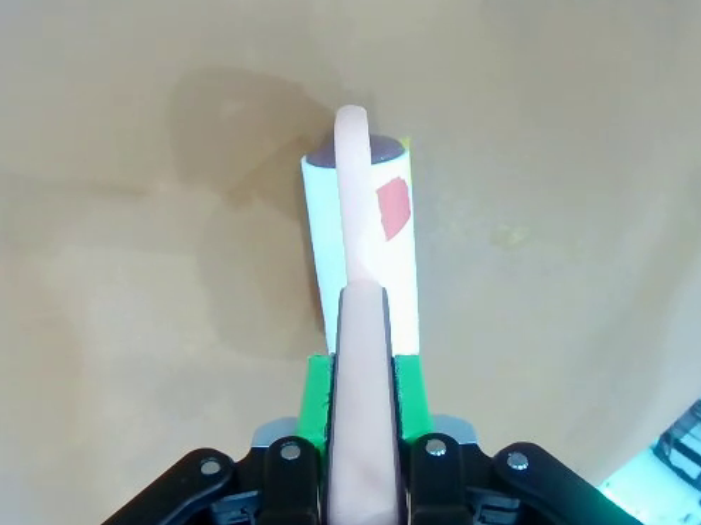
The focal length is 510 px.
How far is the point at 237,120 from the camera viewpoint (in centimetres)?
20.3

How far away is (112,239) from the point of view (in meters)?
0.194

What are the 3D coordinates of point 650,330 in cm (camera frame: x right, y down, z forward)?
(29.9, 6.9, 45.0)

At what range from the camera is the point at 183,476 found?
9.7 centimetres

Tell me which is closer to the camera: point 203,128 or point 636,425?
point 203,128

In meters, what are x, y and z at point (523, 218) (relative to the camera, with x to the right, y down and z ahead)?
(0.105, -0.027, 0.301)

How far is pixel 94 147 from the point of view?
0.178 m

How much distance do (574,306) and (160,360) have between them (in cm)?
29.0

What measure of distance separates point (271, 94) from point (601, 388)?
0.399 meters

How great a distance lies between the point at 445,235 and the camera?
276 millimetres

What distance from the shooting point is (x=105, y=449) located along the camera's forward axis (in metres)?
0.222

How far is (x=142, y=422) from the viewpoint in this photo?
22.7cm

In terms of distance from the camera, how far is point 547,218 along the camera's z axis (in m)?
0.313

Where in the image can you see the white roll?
[397,282]

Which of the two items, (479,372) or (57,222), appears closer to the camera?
(57,222)

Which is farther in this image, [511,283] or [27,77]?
[511,283]

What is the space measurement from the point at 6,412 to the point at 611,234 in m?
0.402

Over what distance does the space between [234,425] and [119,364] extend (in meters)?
0.070
